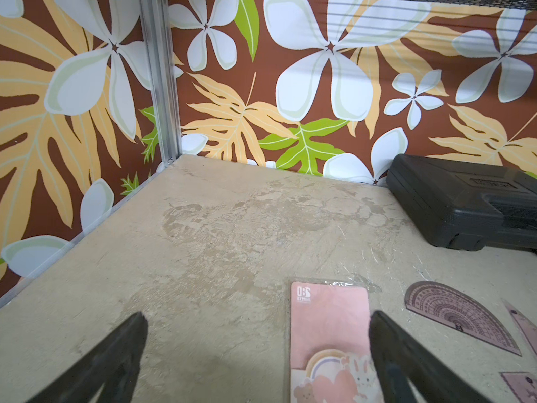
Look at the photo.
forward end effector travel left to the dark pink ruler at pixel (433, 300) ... 12 cm.
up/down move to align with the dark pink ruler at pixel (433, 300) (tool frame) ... 12 cm down.
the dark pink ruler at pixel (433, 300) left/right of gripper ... Right.
